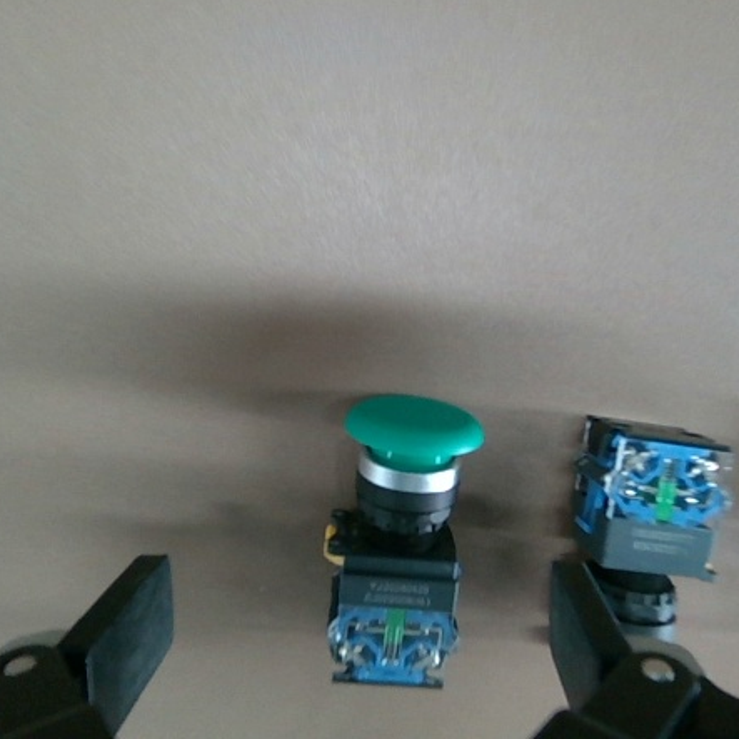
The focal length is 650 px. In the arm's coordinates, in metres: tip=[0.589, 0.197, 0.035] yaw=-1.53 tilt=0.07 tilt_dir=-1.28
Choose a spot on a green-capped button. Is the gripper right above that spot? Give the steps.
Green-capped button: pixel (414, 434)
Going straight down, the gripper lands at: (366, 555)
Offset right in the image ≈ 0.013 m
Offset up in the image ≈ 0.033 m
Image right, in the arm's axes = (cos(yaw), sin(yaw)) = (cos(-1.53), sin(-1.53)) = (0.041, -0.999)
Image up, in the arm's axes = (-sin(yaw), cos(yaw)) = (0.999, 0.041)
Move = offset right × image right + offset up × image up = 0.013 × (0.041, -0.999) + 0.033 × (0.999, 0.041) = (0.034, -0.012) m
Target = tip + move = (0.589, 0.197) + (0.034, -0.012) = (0.623, 0.185) m
Distance to move = √(0.034² + (-0.012)²) = 0.036 m
Lined up (within 0.02 m)? 0.036 ≥ 0.02, so no
